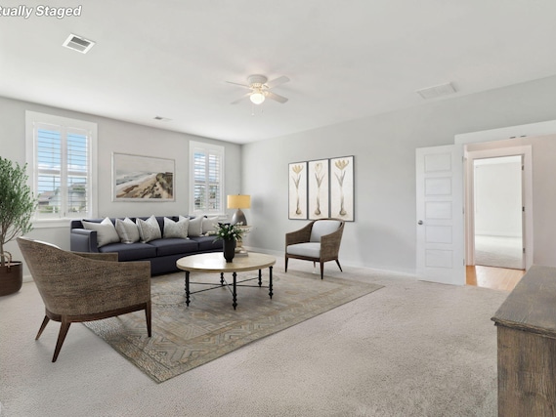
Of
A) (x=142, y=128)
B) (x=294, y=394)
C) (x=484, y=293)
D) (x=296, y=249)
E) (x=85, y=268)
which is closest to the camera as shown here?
(x=294, y=394)

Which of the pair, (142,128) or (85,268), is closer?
(85,268)

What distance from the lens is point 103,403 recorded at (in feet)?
5.78

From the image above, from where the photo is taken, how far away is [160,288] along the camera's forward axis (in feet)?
13.4

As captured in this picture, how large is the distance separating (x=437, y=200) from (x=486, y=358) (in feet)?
8.97

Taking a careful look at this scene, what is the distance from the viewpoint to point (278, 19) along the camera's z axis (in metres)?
2.59

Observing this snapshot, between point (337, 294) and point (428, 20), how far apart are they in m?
2.99

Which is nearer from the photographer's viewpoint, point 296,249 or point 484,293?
point 484,293

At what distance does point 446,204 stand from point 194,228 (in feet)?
14.0

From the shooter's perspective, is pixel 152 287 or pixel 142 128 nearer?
pixel 152 287

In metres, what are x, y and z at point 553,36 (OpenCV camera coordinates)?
(2.58, -1.61, 2.87)

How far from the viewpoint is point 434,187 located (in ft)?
15.0

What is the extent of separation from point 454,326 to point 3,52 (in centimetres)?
519

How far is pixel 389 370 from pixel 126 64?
387 cm

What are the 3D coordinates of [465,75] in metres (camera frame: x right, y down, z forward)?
(2.27, -1.61, 3.71)

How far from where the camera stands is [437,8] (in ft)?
8.07

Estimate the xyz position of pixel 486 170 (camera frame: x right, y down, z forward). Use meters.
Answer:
(6.94, -1.27, 10.22)

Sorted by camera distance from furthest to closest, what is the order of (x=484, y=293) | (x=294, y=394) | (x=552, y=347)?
(x=484, y=293) > (x=294, y=394) > (x=552, y=347)

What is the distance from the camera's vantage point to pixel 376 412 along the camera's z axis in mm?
1675

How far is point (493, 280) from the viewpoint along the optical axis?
15.1ft

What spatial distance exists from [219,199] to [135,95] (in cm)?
332

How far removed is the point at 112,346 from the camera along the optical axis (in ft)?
8.12

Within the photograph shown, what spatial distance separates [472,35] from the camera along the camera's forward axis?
2.84m
